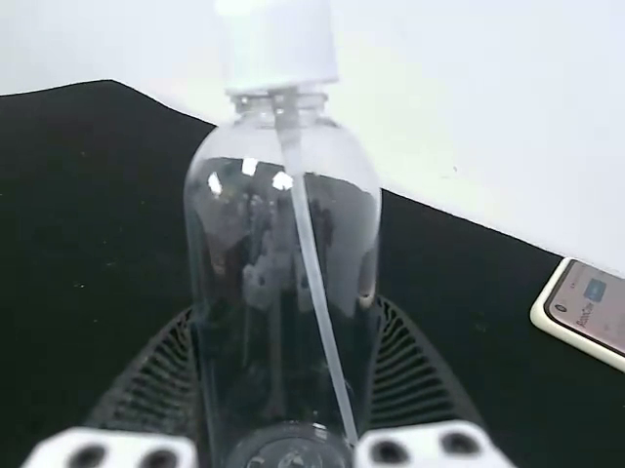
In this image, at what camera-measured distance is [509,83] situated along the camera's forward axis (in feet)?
0.953

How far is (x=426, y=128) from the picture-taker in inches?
12.86

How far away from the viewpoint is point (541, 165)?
0.982ft

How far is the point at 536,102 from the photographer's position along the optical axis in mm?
287

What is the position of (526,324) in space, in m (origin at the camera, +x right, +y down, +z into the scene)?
(0.107, 0.046, 0.217)

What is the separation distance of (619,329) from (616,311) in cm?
1.6

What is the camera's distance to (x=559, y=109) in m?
0.282

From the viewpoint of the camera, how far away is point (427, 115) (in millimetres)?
323

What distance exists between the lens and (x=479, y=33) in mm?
287

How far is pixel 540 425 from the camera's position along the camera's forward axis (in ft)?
0.554

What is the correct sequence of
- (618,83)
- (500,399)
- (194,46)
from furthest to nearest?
(194,46), (618,83), (500,399)

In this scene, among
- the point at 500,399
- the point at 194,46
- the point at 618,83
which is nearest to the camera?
the point at 500,399

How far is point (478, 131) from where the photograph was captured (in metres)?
0.311

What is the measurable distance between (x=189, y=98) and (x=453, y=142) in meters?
0.241

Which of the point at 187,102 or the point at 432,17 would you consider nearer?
the point at 432,17

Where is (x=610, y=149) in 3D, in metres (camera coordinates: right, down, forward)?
(0.189, -0.049, 0.276)

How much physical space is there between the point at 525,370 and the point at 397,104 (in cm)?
20.9

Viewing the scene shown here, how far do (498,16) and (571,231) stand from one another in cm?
15.0

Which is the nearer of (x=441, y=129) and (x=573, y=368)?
(x=573, y=368)

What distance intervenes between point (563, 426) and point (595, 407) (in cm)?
2.1

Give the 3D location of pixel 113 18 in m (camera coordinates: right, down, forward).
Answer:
(-0.186, -0.204, 0.429)
